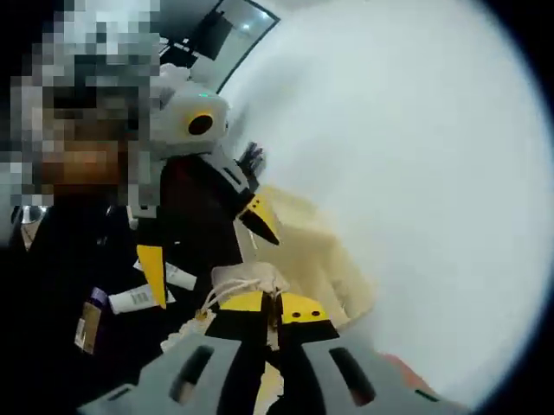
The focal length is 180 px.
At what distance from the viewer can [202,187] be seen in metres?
0.171

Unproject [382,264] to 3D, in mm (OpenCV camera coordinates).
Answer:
(257, 139, 373)

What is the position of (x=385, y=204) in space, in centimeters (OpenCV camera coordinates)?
(27.7, -0.8, 40.2)

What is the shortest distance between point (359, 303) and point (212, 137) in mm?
413

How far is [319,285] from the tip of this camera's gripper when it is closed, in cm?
29.0

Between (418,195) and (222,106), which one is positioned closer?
(222,106)

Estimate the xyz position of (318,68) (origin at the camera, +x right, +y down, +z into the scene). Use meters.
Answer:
(0.215, -0.699, 0.710)

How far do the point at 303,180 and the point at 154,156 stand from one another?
549 millimetres

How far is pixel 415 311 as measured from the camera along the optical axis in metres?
0.273

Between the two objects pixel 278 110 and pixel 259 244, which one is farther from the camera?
pixel 278 110

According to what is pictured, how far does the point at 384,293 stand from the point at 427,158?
349 millimetres

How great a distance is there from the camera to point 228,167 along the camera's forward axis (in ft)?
0.626

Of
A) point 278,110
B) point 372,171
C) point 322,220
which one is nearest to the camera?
point 372,171

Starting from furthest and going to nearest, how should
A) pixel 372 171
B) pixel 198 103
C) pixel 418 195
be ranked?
pixel 372 171 → pixel 418 195 → pixel 198 103

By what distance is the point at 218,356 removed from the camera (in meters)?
0.045

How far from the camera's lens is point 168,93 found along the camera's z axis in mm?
98

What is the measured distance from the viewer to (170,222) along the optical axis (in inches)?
5.21

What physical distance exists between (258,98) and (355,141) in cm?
86.7

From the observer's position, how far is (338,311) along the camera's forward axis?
31.8 cm

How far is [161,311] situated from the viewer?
0.680 feet

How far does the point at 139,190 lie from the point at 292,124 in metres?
0.753

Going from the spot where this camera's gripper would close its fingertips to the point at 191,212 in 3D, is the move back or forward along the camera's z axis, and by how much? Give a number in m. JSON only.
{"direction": "forward", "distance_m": 0.029}

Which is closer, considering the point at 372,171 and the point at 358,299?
the point at 358,299

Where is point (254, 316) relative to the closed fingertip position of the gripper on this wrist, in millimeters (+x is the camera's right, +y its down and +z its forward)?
(-22, -3, -50)

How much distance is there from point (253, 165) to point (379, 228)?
1.923 feet

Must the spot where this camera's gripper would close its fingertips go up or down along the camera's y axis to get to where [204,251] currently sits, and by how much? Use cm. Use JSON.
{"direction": "down", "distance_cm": 3.7}

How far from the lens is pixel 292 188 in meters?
0.663
